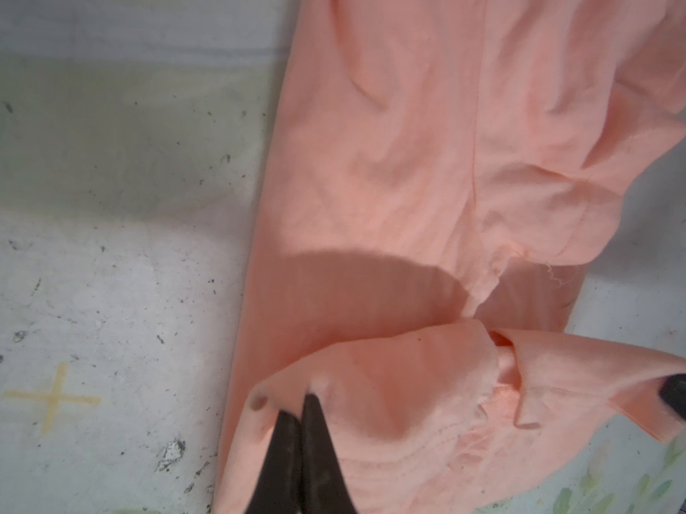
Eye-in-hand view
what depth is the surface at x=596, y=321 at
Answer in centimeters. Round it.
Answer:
roughly 29cm
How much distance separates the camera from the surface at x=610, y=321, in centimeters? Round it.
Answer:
roughly 30cm
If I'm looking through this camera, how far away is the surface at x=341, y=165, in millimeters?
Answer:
roughly 132mm
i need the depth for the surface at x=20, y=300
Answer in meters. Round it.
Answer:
roughly 0.10m
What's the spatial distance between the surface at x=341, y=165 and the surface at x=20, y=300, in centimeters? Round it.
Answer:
roughly 14cm
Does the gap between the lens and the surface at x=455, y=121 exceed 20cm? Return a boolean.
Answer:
false
